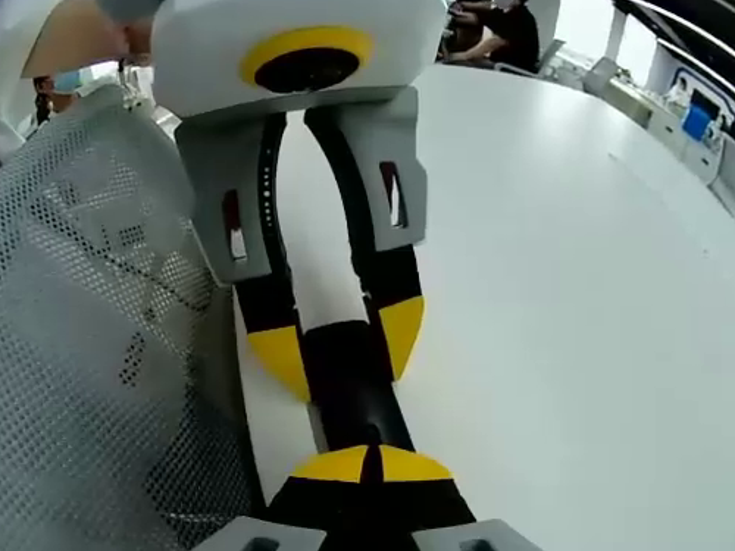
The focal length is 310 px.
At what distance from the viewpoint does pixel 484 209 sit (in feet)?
0.837

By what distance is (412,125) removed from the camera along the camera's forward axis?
0.360 ft

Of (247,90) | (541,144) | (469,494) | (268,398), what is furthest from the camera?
(541,144)

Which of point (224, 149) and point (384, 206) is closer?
point (224, 149)

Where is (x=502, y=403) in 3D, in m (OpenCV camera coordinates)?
(0.075, 0.070, 0.150)

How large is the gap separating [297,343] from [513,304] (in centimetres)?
14.3

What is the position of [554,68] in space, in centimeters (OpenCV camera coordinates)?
(132.8, -151.9, 155.5)

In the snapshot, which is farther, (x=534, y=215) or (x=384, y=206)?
(x=534, y=215)

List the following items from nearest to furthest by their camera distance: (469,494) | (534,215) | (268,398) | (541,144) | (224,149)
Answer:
(224,149), (469,494), (268,398), (534,215), (541,144)

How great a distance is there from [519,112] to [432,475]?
564 millimetres

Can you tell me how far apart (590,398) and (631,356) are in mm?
62

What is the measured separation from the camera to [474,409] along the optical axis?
14.9 centimetres

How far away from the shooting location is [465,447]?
136mm

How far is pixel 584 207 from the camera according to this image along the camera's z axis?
0.272 metres

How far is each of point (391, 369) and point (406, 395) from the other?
0.020 m

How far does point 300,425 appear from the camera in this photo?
0.142 m

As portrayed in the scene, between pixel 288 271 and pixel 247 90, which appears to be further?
pixel 288 271

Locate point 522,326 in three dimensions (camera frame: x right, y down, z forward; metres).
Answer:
(0.100, 0.032, 0.181)

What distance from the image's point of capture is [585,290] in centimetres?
20.1

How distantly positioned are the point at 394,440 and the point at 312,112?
14.5cm

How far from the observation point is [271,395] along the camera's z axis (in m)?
0.152

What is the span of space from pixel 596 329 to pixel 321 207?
9.23 inches

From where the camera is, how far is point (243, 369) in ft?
0.525
